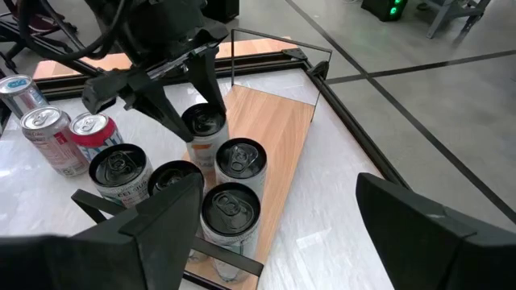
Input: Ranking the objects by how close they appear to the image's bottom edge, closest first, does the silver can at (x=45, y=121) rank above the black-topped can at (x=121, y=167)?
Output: No.
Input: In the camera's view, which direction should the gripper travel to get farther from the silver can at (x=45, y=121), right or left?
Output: Right.
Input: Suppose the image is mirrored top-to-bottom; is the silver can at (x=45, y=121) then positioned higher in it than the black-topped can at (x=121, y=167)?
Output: No.
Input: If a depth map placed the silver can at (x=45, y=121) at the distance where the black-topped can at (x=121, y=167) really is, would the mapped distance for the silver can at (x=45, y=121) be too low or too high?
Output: Too low.
